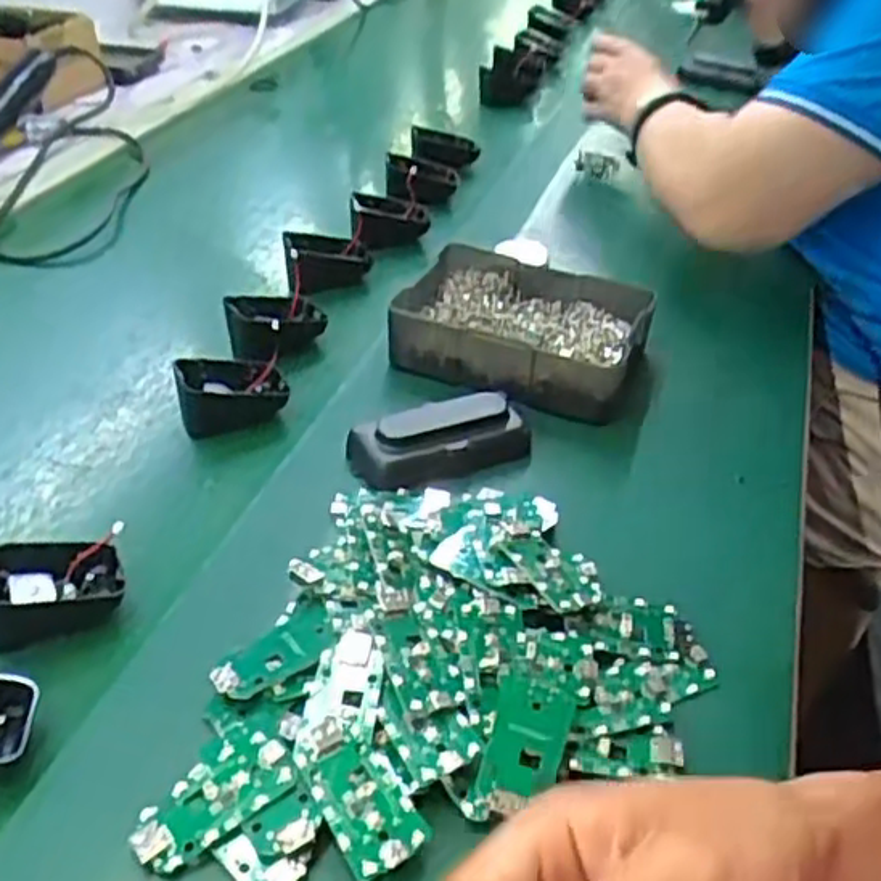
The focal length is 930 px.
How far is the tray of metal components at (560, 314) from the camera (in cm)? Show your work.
Endpoints: (393, 299), (640, 363)
Physical size: about 17.6 cm
Size in the image = sqrt((640 - 393)^2 + (363 - 299)^2) = 255 px
Depth = focal length * physical size / size in the image = 930 * 17.6 / 255 = 64.2 cm
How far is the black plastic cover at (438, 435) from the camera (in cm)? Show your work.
Endpoints: (346, 463), (524, 421)
Physical size: about 10.7 cm
Size in the image = sqrt((524 - 346)^2 + (463 - 421)^2) = 183 px
Depth = focal length * physical size / size in the image = 930 * 10.7 / 183 = 54.4 cm
